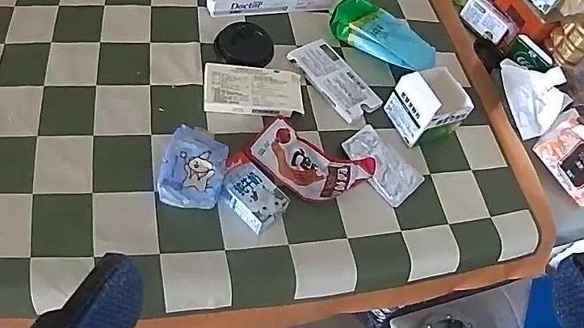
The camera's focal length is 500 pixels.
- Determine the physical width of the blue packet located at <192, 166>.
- about 7 centimeters
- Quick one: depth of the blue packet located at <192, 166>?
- about 54 centimeters
